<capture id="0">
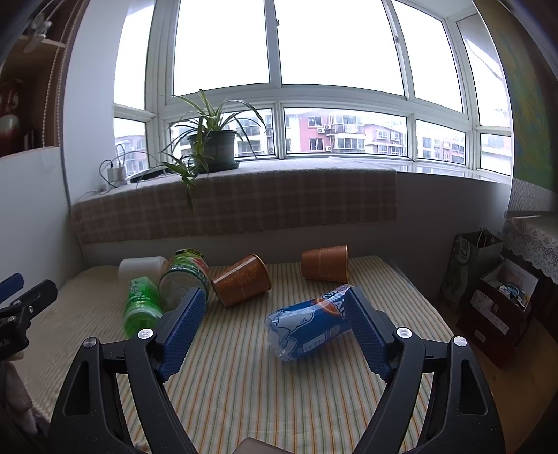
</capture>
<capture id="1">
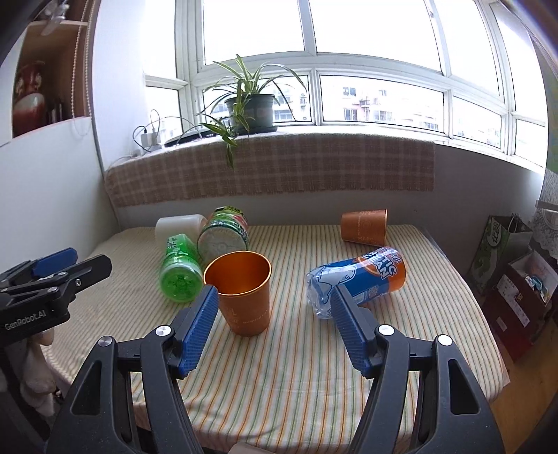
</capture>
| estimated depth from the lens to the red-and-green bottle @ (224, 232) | 12.5 inches |
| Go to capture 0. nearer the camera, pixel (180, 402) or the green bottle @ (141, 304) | Pixel (180, 402) |
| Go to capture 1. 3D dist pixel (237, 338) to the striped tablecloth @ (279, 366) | 2.5 inches |
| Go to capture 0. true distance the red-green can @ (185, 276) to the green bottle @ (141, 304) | 3.3 inches |
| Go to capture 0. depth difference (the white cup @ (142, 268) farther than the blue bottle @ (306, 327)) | 4.7 inches |
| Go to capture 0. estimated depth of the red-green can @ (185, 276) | 11.7 inches |
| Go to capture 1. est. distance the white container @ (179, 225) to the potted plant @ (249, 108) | 14.2 inches |
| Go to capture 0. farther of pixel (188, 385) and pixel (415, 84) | Pixel (415, 84) |
